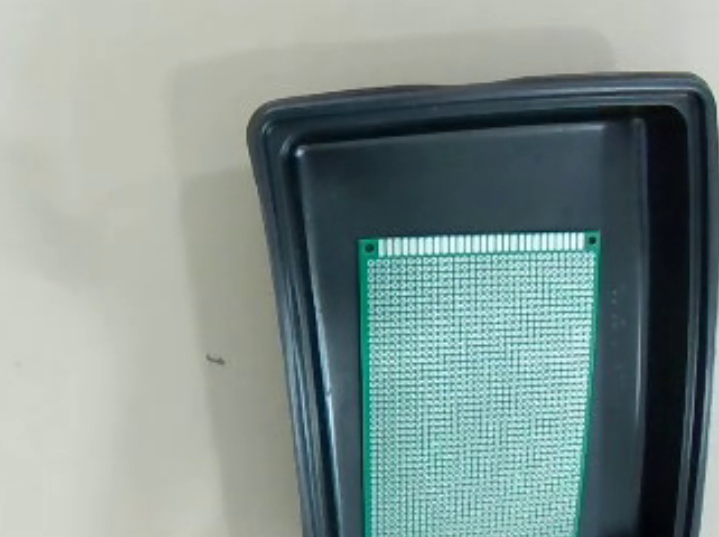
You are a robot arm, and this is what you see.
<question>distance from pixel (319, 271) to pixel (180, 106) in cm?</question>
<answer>Roughly 6.7 centimetres in a straight line.</answer>
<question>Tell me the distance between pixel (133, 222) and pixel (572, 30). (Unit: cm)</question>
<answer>About 15.2 centimetres.</answer>
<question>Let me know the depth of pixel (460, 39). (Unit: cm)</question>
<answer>Looks like 24.4 centimetres.</answer>
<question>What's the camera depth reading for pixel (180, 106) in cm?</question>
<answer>About 23.9 centimetres from the camera.</answer>
